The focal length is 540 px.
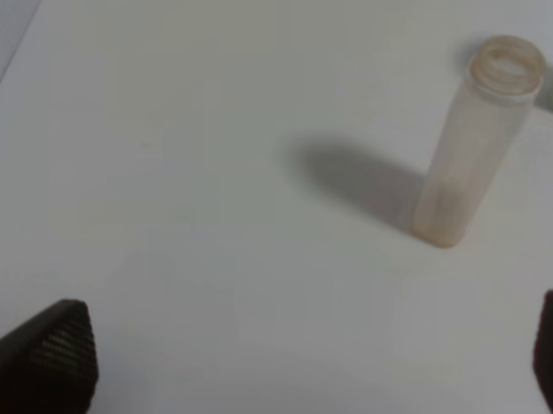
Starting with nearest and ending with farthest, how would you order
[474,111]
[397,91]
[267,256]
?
1. [474,111]
2. [267,256]
3. [397,91]

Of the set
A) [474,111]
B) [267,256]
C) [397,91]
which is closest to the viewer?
[474,111]

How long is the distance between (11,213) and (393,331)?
28.2 centimetres

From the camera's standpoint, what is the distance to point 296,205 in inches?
15.73

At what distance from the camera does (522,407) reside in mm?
307

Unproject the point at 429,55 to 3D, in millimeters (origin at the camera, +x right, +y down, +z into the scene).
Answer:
(142, -142, 507)

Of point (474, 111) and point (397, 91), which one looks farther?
point (397, 91)

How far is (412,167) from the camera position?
1.383 ft

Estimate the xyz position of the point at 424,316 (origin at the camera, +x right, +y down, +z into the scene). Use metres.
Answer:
(0.093, 0.069, 0.343)

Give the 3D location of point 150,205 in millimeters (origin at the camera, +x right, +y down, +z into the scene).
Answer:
(-93, -1, 401)

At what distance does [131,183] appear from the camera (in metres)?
0.414

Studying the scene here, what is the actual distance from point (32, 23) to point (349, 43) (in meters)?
0.318

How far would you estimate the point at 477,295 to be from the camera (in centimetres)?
35.1

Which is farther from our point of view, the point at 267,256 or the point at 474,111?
the point at 267,256

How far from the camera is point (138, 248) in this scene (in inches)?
14.81

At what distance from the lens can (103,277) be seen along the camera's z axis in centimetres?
36.2

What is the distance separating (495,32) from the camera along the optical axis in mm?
528

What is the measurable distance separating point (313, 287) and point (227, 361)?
0.073 metres

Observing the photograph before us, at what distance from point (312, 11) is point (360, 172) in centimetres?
22.1

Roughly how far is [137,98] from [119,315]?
210 millimetres

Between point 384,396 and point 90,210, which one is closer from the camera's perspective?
point 384,396

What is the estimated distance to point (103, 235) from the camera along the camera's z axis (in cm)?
38.4

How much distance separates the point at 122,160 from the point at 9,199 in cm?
8.7
